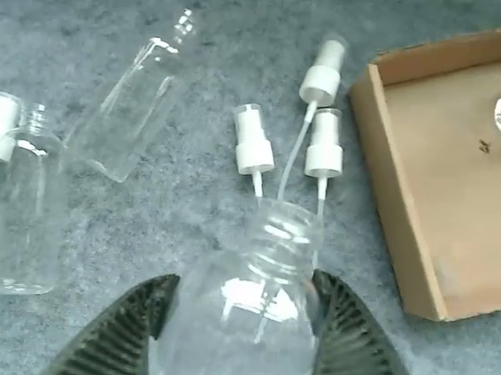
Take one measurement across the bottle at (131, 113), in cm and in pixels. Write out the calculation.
Real size ≈ 11.1 cm
Endpoints: (89, 165), (192, 39)
Apparent size = √((192 − 89)² + (165 − 39)²) = 163 px
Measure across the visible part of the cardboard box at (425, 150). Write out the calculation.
Real size ≈ 15.9 cm
Endpoints: (425, 44), (425, 317)
Apparent size = 317 − 44 = 273 px
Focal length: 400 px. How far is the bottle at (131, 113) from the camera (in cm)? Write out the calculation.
Distance = focal length × real size ÷ apparent size = 400 × 11.1 ÷ 163 = 27.2 cm
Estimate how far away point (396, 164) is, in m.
0.226
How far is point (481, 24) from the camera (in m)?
0.284
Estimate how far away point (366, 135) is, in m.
0.255
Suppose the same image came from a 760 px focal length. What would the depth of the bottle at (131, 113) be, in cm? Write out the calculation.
Distance = focal length × real size ÷ apparent size = 760 × 11.1 ÷ 163 = 51.8 cm
